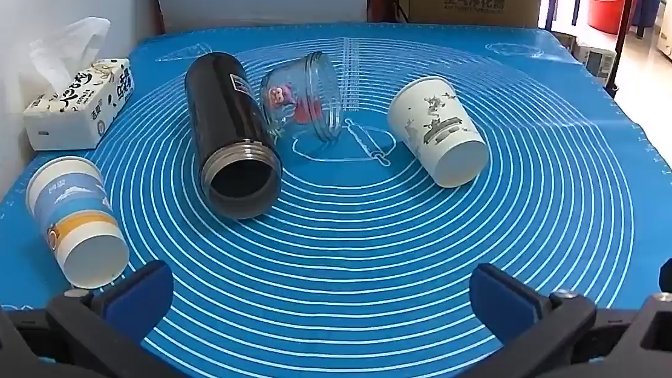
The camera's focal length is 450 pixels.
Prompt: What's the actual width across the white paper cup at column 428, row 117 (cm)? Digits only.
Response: 5.6

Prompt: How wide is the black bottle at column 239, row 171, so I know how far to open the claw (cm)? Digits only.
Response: 6.0

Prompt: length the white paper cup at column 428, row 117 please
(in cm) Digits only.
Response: 9.7

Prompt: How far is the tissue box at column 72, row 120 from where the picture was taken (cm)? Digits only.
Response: 41.2

